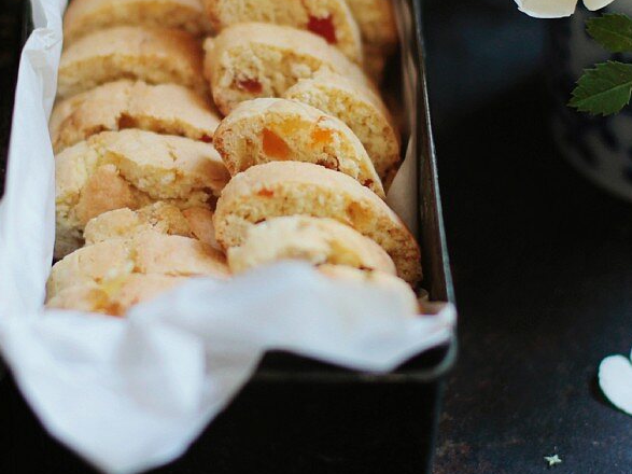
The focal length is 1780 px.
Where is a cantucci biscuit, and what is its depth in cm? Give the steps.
Location: (317, 201)
Opposite edges: (224, 190), (411, 233)
Size in the image = sqrt((411 - 224)^2 + (233 - 190)^2) = 192 px
Actual size ≈ 5.9 cm
Distance = focal length * actual size / size in the image = 1780 * 5.9 / 192 = 54.7 cm
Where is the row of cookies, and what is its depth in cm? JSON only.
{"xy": [247, 64], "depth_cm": 60.6}
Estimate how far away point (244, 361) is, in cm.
49.5
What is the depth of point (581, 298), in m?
0.64
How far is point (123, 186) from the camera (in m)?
0.58
